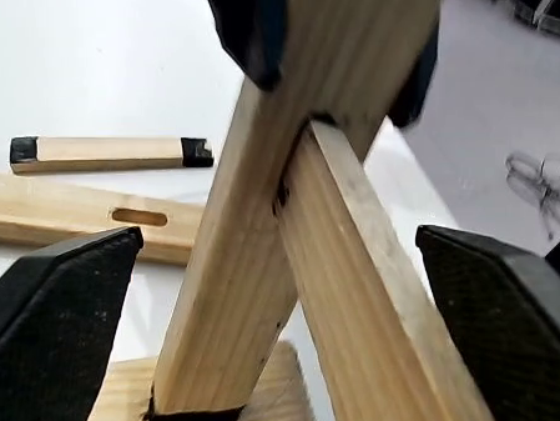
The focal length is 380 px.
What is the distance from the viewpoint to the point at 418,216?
33.1 cm

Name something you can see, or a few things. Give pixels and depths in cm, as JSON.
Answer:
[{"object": "crossbar", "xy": [381, 301], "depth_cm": 6.6}]

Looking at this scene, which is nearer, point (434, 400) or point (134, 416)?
point (434, 400)

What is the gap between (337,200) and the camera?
80mm

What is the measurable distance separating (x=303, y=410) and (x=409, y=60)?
0.500 feet

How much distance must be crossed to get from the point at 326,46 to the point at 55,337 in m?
0.079

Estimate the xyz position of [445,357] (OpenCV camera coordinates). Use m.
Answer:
(0.026, 0.023, 0.060)

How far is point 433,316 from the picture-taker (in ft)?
0.211

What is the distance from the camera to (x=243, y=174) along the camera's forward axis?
99mm

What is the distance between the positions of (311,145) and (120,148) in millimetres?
212

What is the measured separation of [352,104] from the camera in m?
0.095

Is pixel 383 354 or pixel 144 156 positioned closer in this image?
pixel 383 354

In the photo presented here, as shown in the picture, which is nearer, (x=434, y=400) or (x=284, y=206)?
(x=434, y=400)

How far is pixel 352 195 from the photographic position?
0.079 m

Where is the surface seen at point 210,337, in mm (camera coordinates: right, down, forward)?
(-24, 44, 130)

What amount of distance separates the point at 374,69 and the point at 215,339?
99mm

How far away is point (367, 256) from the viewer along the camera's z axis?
0.228ft

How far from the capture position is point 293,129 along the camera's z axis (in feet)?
0.311
